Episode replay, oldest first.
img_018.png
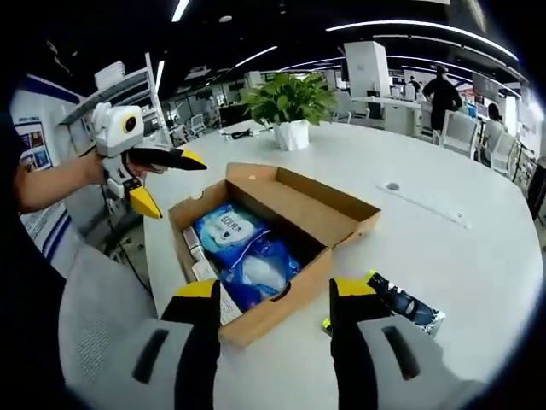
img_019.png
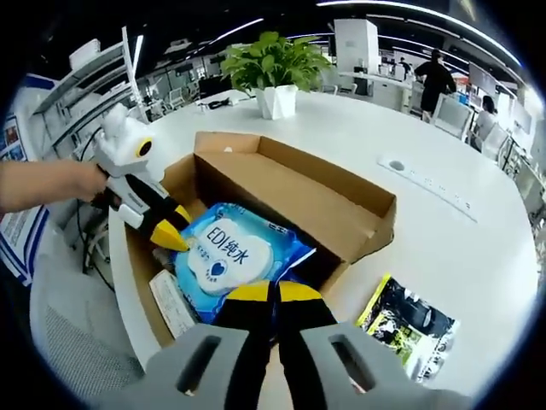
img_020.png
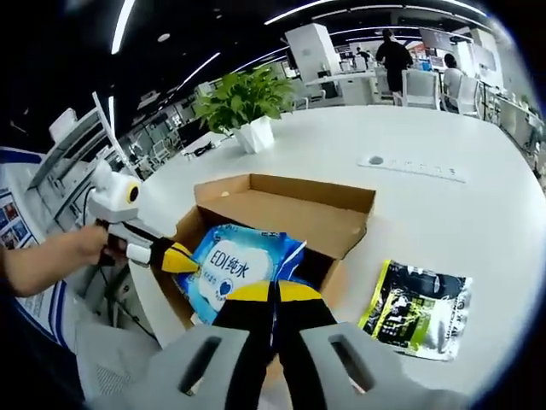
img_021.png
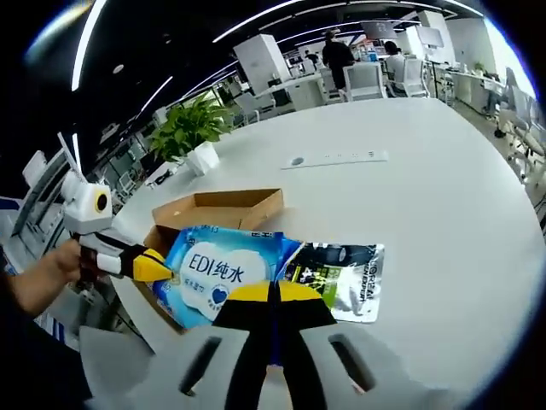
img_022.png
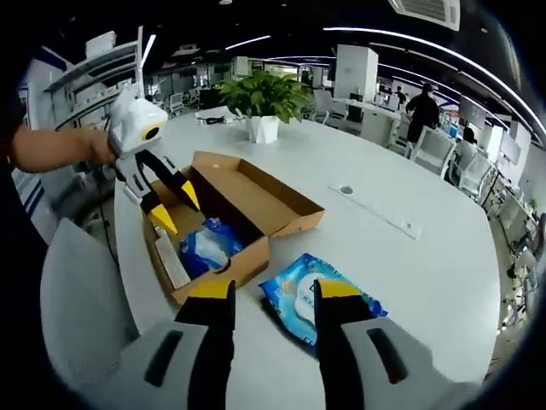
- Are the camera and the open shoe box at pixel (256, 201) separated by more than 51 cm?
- no
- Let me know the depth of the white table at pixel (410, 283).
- 25.6 cm
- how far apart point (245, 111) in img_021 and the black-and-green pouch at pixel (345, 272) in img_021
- 302.0 cm
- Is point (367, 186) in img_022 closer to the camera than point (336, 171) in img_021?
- no
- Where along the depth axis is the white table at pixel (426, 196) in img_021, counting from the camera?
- 25.0 cm
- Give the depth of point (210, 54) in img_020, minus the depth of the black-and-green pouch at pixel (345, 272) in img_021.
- 356.3 cm
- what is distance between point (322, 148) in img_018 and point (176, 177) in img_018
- 67.9 cm
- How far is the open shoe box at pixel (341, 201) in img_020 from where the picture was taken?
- 29.7 cm
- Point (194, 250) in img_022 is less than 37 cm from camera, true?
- yes
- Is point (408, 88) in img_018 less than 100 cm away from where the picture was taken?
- no
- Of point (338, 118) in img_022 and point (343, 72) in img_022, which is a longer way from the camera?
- point (343, 72) in img_022
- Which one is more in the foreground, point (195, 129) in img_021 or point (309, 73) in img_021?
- point (195, 129) in img_021
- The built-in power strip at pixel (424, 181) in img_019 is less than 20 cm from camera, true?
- no
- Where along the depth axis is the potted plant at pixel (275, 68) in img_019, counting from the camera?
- 44.9 cm
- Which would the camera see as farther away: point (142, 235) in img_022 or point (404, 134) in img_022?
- point (404, 134) in img_022
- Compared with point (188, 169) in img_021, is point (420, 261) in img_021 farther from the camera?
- no
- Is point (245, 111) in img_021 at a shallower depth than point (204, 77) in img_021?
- yes
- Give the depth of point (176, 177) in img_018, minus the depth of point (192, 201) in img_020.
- 19.2 cm
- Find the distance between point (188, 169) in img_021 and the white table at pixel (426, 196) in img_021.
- 105.2 cm
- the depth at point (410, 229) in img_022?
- 36.9 cm
